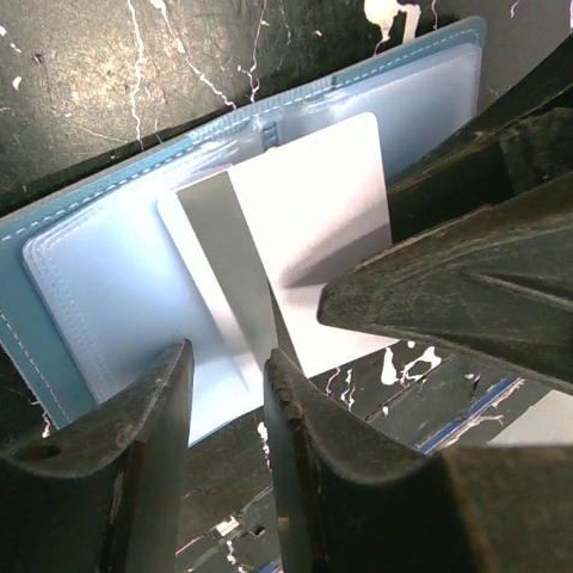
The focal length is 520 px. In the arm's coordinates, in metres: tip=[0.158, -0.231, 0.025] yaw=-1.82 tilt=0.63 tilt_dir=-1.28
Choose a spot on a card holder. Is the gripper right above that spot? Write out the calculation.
Card holder: pixel (71, 262)
Spot straight below the gripper: (218, 347)
Gap right in the picture ≈ -0.036 m
Gap up in the picture ≈ 0.036 m
Picture right, in the arm's axes = (cos(yaw), sin(yaw)) = (cos(-1.82), sin(-1.82)) = (-0.247, -0.969)
Picture up, in the arm's axes = (-sin(yaw), cos(yaw)) = (0.969, -0.247)
Move = gap right × picture right + gap up × picture up = -0.036 × (-0.247, -0.969) + 0.036 × (0.969, -0.247) = (0.044, 0.026) m
Goal = tip + move = (0.158, -0.231) + (0.044, 0.026) = (0.202, -0.205) m
Length of the move = √(0.044² + 0.026²) = 0.051 m
Lined up (within 0.02 m)? 0.051 ≥ 0.02, so no
